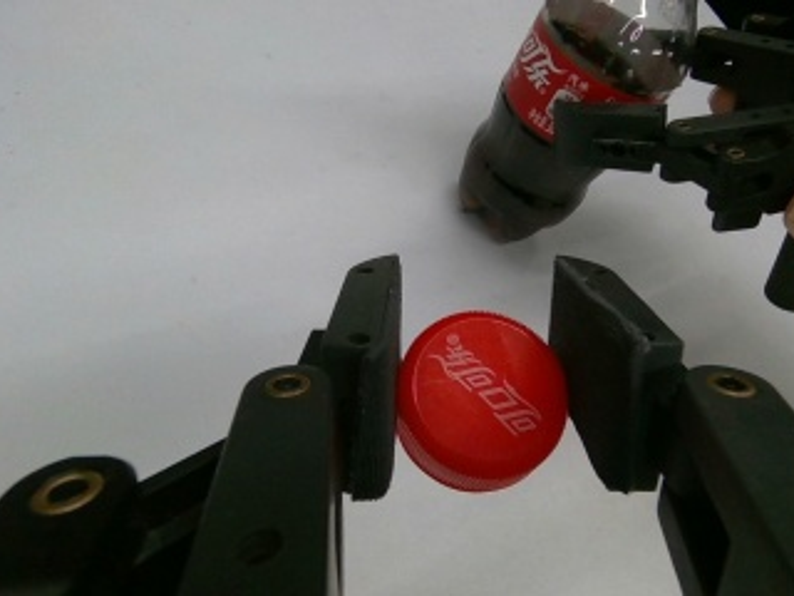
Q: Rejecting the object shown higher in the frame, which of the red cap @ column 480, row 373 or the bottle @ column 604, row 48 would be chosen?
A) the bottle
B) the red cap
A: B) the red cap
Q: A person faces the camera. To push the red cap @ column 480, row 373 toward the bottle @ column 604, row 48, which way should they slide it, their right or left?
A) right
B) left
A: B) left
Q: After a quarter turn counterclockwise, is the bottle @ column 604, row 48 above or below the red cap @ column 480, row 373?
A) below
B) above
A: B) above
